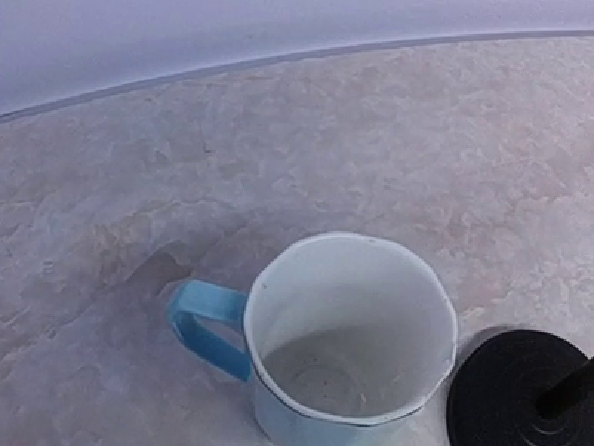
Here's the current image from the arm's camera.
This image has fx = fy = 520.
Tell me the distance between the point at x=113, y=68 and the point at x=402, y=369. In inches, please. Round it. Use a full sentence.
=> The real-world distance between the point at x=113, y=68 and the point at x=402, y=369 is approximately 15 inches.
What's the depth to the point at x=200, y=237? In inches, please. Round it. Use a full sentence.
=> In this image, the depth of the point at x=200, y=237 is roughly 14 inches.
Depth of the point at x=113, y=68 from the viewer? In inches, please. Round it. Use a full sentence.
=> Measured from the camera, the point at x=113, y=68 is 18 inches away.
